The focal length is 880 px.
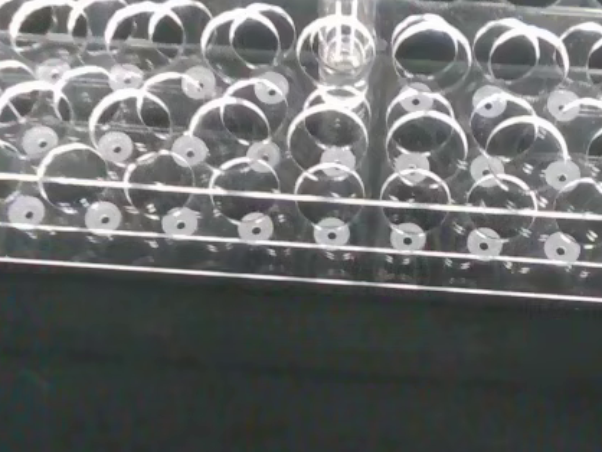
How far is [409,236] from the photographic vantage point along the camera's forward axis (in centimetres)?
27.1

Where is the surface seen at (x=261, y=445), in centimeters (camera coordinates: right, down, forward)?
(-1.2, 6.5, 25.7)

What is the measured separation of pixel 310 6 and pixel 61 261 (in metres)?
0.11

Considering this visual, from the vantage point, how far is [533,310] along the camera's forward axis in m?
0.27

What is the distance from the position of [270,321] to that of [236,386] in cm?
2.2

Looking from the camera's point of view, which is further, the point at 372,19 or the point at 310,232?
the point at 310,232

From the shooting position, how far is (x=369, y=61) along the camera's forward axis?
0.23 metres

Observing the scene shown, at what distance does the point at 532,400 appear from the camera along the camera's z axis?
25.8cm

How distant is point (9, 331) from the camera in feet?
0.90

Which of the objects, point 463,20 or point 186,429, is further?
point 186,429

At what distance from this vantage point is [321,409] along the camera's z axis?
0.854ft

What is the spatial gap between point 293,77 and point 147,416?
0.11 meters

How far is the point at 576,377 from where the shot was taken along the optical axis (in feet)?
0.85

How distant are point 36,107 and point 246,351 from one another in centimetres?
9.4

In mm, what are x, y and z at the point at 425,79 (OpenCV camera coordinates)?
(34, -40, 243)

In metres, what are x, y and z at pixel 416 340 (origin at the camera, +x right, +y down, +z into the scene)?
(0.035, 0.035, 0.266)

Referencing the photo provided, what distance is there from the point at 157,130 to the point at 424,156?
0.08 m

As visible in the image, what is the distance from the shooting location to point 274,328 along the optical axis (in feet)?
0.88

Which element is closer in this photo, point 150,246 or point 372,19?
point 372,19

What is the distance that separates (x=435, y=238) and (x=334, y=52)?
70mm

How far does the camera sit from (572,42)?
0.23m
